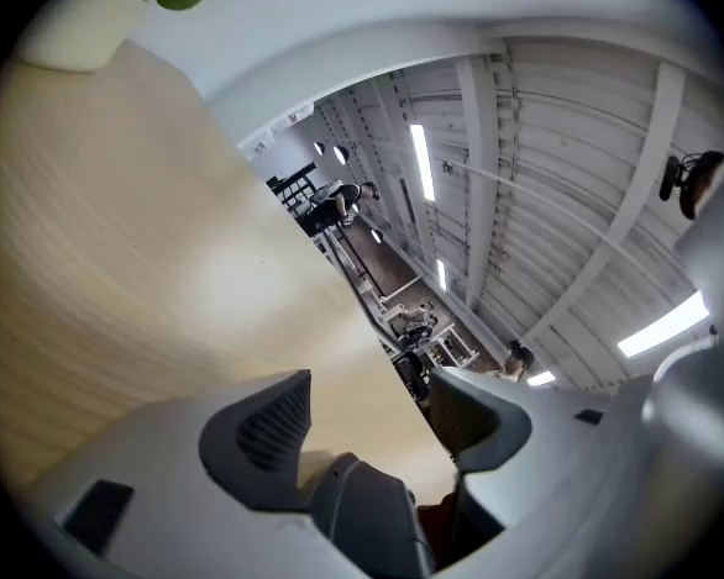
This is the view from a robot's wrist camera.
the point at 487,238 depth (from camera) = 2.54 meters
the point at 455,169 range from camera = 2.26 meters
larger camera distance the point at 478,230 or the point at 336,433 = the point at 478,230
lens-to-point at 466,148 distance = 1.91 meters
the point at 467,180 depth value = 2.19 meters
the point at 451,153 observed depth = 2.19 meters
